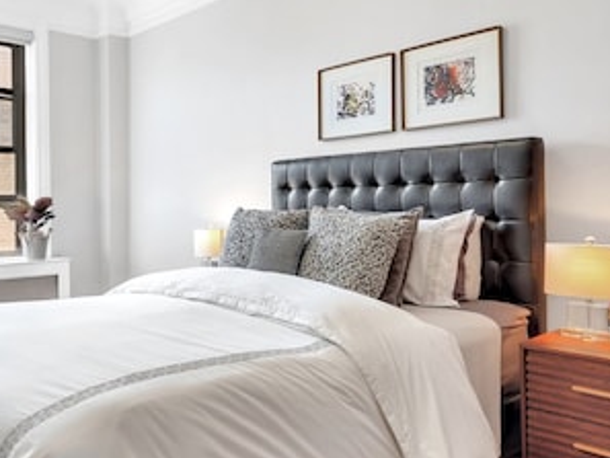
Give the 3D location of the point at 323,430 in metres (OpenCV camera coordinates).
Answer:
(0.04, 0.54, 1.67)

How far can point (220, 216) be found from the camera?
4242 mm

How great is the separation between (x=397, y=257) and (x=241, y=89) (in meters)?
2.06

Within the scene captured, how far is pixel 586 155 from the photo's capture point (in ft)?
8.66

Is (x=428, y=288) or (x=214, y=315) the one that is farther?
(x=428, y=288)

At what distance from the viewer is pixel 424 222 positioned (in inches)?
109

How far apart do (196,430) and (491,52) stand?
88.1 inches

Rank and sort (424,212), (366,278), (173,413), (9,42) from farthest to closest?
1. (9,42)
2. (424,212)
3. (366,278)
4. (173,413)

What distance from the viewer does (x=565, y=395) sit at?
2205 mm

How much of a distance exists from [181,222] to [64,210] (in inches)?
42.4

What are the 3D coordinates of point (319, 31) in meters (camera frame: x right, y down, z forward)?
(0.07, -1.17, 3.61)

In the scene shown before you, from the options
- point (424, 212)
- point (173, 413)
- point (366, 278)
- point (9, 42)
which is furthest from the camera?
point (9, 42)

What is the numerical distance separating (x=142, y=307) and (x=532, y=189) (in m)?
1.67

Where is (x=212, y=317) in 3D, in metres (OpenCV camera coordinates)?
(-0.34, 0.31, 2.14)

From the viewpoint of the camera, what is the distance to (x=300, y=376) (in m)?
1.69

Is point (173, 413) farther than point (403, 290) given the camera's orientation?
No

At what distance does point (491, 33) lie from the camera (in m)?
2.87

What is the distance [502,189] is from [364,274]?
29.2 inches

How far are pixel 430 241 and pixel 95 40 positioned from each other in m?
3.71

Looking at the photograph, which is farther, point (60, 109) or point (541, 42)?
point (60, 109)

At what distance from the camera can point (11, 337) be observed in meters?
1.80

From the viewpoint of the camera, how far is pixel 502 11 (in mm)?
2862

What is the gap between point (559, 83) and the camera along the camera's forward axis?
2.71 m
